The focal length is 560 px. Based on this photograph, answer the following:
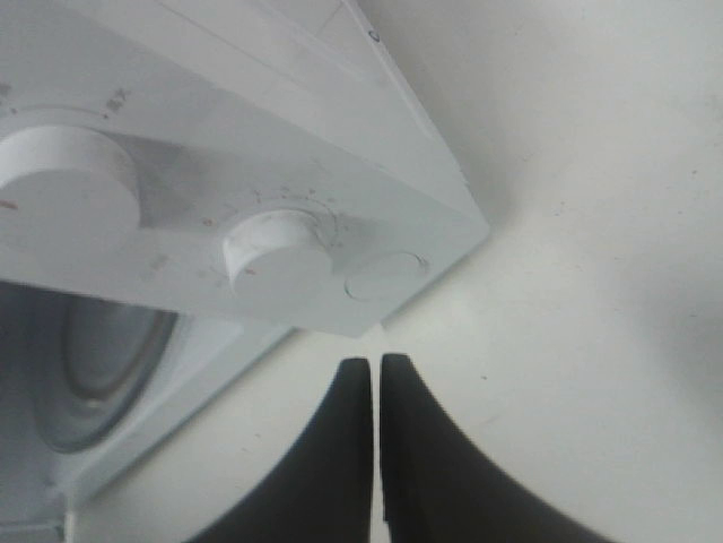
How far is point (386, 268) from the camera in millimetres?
226

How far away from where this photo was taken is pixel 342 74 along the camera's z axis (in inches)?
9.26

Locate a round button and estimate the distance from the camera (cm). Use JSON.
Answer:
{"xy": [385, 277], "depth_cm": 23.0}

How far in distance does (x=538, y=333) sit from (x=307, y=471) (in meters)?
0.176

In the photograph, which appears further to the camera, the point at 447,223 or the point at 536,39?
the point at 536,39

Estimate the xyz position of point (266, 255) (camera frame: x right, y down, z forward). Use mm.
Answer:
(-31, 2, 181)

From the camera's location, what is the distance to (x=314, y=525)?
0.205 ft

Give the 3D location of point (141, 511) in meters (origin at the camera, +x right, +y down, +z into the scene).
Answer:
(-0.151, 0.179, 0.391)

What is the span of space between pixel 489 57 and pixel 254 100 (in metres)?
0.175

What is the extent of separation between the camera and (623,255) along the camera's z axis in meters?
0.219

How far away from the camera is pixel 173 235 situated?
17.8 cm

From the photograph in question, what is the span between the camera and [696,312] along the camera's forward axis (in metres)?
0.196

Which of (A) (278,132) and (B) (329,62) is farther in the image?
(B) (329,62)

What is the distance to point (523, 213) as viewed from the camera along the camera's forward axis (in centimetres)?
25.4

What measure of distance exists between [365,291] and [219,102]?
108mm

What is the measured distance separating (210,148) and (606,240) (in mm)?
156

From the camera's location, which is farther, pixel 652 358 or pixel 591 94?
pixel 591 94

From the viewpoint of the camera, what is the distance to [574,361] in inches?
8.60
